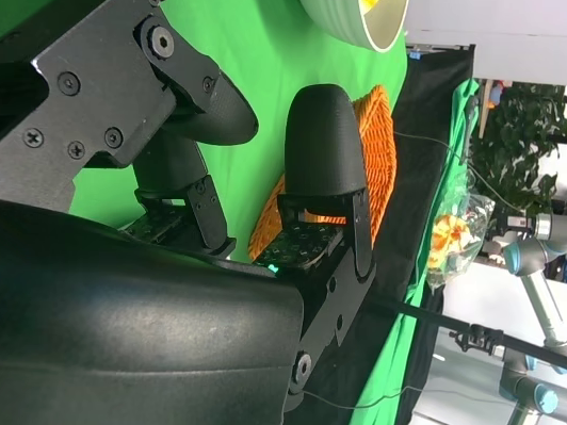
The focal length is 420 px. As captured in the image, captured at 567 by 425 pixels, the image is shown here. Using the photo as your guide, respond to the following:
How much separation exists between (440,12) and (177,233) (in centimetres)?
259.0

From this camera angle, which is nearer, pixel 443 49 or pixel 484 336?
pixel 484 336

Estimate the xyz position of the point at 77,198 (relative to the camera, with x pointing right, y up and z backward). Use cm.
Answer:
(-12.7, 0.9, -26.3)

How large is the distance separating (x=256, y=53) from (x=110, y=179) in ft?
0.64

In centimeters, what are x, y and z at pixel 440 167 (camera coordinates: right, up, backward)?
(41.2, 11.7, -105.7)

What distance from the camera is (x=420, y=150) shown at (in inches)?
42.85

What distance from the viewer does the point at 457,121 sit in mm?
1107

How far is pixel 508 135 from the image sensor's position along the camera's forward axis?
4069 millimetres

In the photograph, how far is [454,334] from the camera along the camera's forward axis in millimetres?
1445

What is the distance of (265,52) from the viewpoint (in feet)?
1.35

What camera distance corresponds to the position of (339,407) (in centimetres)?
84.6

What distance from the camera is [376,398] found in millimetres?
883

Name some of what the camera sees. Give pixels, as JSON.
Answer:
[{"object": "basket", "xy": [373, 126]}]

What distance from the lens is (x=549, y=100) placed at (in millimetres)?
4046

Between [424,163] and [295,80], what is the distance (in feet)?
2.27

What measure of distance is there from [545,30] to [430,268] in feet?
6.07

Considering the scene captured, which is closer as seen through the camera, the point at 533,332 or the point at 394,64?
the point at 394,64

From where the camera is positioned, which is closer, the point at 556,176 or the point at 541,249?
the point at 541,249
